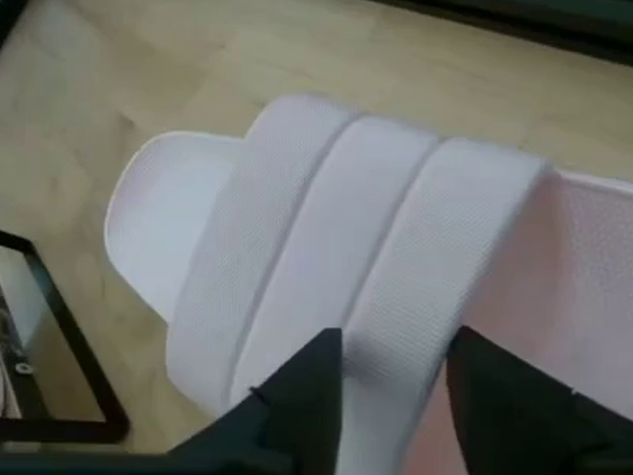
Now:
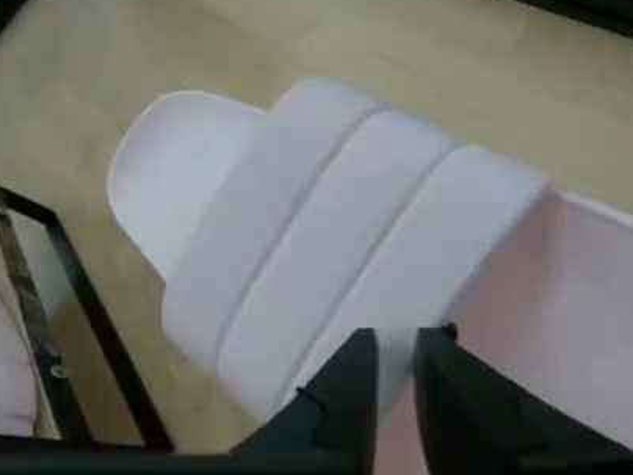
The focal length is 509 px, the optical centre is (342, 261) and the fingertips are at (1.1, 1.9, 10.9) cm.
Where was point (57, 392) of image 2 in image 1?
[21, 386]
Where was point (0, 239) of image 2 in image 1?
out of view
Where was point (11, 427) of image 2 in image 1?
out of view
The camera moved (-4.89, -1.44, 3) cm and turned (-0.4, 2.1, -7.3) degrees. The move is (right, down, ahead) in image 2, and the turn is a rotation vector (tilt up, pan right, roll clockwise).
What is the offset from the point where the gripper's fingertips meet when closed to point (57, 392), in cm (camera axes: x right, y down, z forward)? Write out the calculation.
Match in image 1: (21, 386)
Lens distortion: small
With the camera's turn undone = (21, 386) rotated by (0.4, -2.1, 7.3) degrees = (-19, 341)
Parallax in x = -19 - 57 = -76 px
Pixels from centre = -19 - 342 = -361 px
Depth = (focal length * move right - pixels from centre * move ahead) / parallax = (509 * (-4.89) - (-361) * 3) / (-76) = (-2489.01 - (-1083)) / (-76) = -1406.01 / (-76) = 18.5 cm
Right of the camera: about -10.5 cm
Down from the camera: about 4.8 cm
Offset = (right, down, depth) - fingertips = (-10.5, 4.8, 18.5) - (1.1, 1.9, 10.9) = (-11.6, 2.9, 7.6) cm
If I closed now, would that point be between the fingertips? no
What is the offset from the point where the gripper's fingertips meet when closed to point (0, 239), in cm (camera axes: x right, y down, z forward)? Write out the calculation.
Match in image 1: out of view, so can't triangulate
Depth: about 24.9 cm
Right of the camera: about -16.9 cm
Down from the camera: about -1.1 cm
Offset = (right, down, depth) - fingertips = (-16.9, -1.1, 24.9) - (1.1, 1.9, 10.9) = (-18.0, -3.0, 14.0) cm
If I closed now, would that point be between the fingertips? no
